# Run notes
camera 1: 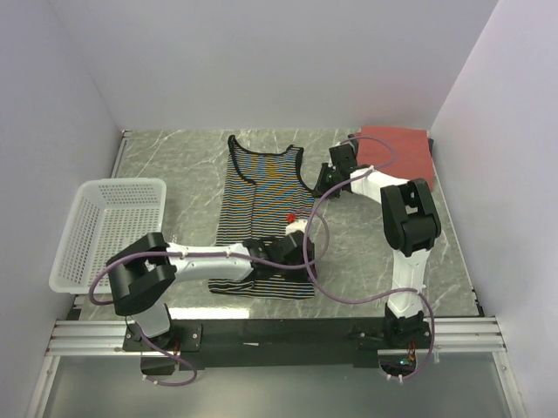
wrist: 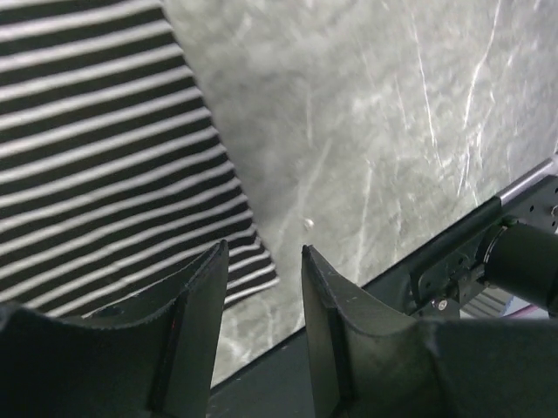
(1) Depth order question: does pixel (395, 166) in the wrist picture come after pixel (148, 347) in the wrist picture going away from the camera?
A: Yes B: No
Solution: A
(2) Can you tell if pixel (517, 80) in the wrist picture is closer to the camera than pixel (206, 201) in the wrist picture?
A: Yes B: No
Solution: B
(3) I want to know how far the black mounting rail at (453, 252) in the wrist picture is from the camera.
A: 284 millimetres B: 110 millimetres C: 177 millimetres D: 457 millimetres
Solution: A
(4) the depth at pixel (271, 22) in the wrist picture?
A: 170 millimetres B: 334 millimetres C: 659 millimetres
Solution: A
